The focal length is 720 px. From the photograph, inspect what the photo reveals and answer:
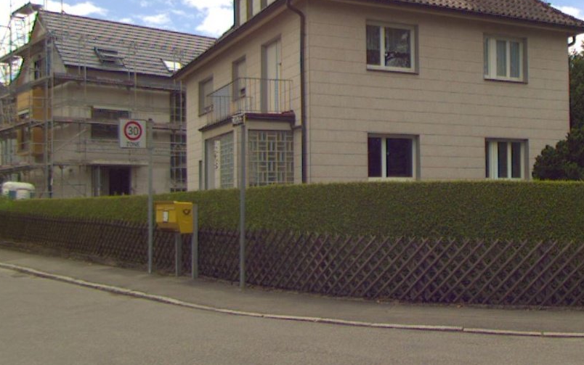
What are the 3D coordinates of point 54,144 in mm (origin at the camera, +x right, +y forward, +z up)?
(-12060, 38059, 1894)

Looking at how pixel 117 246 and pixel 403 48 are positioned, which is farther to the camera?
pixel 403 48

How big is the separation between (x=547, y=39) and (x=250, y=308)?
14232 millimetres

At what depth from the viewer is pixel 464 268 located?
406 inches

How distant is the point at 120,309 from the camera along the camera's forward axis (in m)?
10.9

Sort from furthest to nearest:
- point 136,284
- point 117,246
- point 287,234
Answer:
point 117,246 → point 136,284 → point 287,234

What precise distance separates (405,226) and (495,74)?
10563 millimetres

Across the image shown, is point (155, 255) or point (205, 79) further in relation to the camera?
point (205, 79)

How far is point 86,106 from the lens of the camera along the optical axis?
123ft

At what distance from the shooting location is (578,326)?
859 centimetres

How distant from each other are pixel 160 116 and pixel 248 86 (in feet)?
64.0

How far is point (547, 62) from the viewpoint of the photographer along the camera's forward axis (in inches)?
812

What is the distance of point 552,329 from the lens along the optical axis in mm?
8532

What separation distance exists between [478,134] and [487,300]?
995 centimetres

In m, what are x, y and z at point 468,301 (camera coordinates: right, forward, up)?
(2.61, 10.31, -1.68)

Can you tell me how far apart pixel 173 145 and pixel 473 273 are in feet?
101

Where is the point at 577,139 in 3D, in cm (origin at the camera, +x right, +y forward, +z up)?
(684, 1652, 98)

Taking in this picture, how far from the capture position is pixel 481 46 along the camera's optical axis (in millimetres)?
20008

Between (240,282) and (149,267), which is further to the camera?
(149,267)

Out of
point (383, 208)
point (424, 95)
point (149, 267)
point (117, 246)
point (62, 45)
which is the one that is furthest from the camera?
point (62, 45)

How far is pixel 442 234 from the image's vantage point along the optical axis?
1074 cm

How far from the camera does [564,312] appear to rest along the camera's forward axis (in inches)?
374

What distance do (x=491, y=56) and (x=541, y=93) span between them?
1941mm
